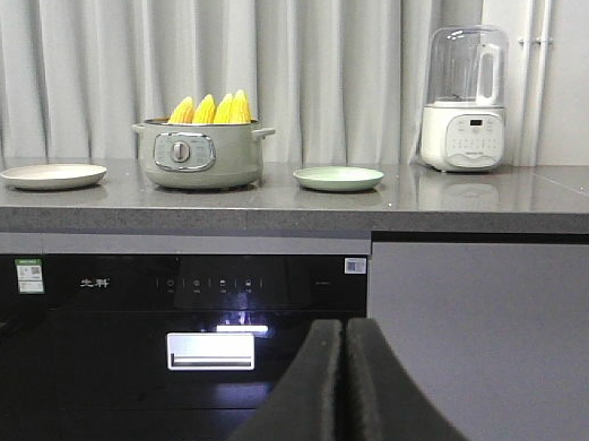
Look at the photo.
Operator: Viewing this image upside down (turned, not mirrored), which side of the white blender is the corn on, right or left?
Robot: right
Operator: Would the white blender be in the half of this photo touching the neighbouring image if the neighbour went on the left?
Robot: no
